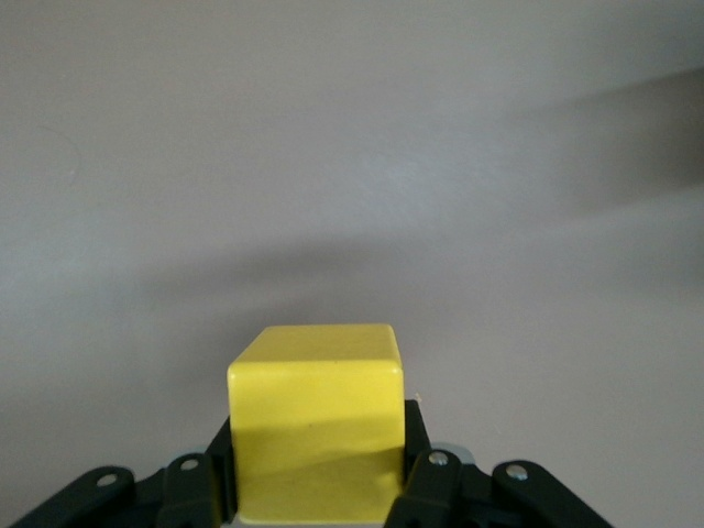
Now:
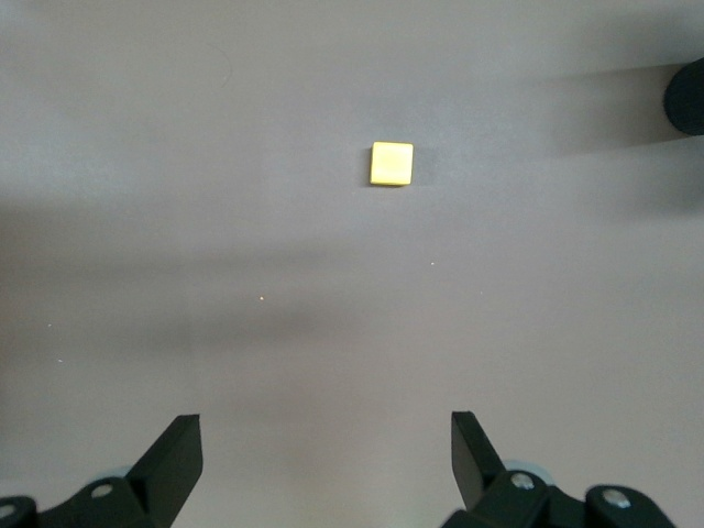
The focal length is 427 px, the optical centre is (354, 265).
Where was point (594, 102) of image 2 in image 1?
[622, 133]
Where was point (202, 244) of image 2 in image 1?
[76, 412]
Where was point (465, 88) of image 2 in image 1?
[426, 138]
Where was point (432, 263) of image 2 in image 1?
[415, 397]
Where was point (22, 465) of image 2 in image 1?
out of view
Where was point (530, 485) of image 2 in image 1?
on the gripper
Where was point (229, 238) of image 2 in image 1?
[113, 398]
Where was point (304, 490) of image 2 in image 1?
out of view
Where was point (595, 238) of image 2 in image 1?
[653, 328]
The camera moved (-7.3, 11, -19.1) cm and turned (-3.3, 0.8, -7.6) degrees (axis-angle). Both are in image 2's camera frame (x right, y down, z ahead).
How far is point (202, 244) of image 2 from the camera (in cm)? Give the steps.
Same point in image 1: (76, 412)
Lens distortion: small
With the camera's turn undone = (76, 412) rotated by (3.3, -0.8, 7.6) degrees = (56, 348)
Disparity in x = 56 - 202 = -146 px
Pixels from centre = 56 - 354 = -298 px
Depth = (focal length * move right - pixels from centre * move ahead) / disparity = (427 * (-7.3) - (-298) * (-19.1)) / (-146) = (-3117.1 - 5691.8) / (-146) = -8808.9 / (-146) = 60.3 cm
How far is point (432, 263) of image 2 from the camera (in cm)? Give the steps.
Same point in image 1: (415, 397)
Lens distortion: small
With the camera's turn undone = (415, 397) rotated by (3.3, -0.8, 7.6) degrees = (392, 377)
Disparity in y = 377 - 263 = 114 px
Pixels from centre = 377 - 265 = 112 px
Depth = (focal length * move down - pixels from centre * move ahead) / disparity = (427 * 11 - 112 * (-19.1)) / 114 = (4697 - (-2139.2)) / 114 = 6836.2 / 114 = 60.0 cm
